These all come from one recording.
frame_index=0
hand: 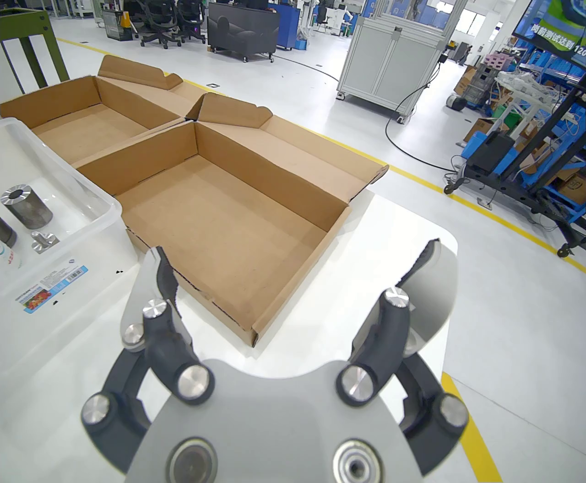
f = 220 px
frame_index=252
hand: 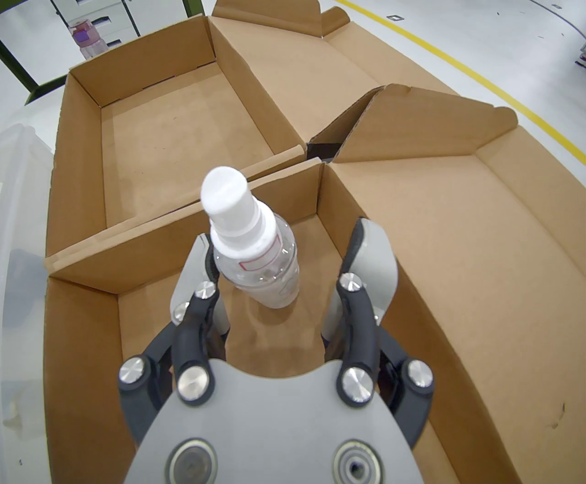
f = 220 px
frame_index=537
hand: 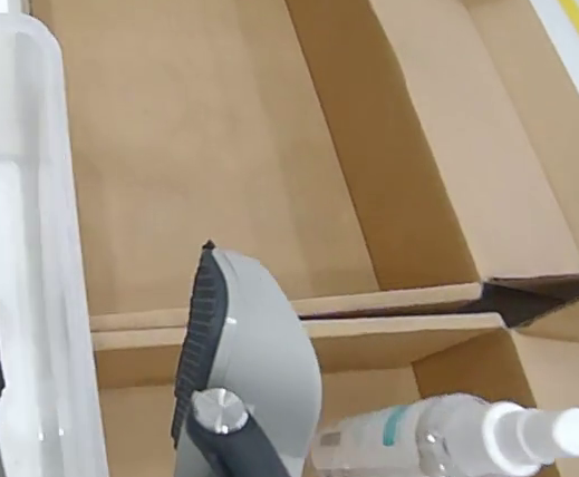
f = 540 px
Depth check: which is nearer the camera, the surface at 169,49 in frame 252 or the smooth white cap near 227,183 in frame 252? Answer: the smooth white cap near 227,183 in frame 252
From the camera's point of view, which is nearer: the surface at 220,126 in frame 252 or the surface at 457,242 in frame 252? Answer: the surface at 457,242 in frame 252
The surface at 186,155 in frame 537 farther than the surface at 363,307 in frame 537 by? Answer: 0.08 meters
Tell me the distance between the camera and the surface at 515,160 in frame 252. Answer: 0.22 meters
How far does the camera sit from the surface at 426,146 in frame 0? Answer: 2.19 meters
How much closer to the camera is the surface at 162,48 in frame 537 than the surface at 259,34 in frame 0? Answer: 2.70 meters
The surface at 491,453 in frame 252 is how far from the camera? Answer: 0.09 meters
